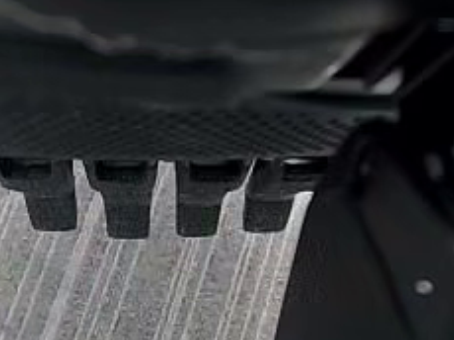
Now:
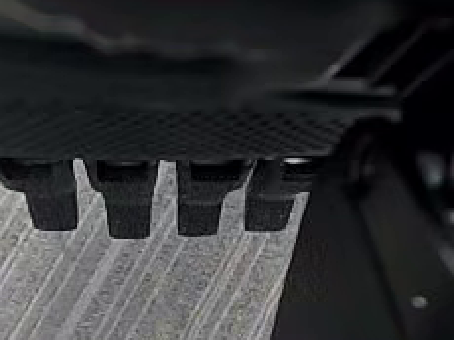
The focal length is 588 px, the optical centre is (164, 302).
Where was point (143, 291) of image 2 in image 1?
out of view
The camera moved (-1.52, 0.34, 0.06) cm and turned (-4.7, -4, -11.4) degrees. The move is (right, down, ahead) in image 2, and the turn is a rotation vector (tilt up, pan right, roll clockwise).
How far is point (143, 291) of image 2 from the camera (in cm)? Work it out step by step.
Match in image 1: out of view, so can't triangulate
Depth ≈ 60.3 cm
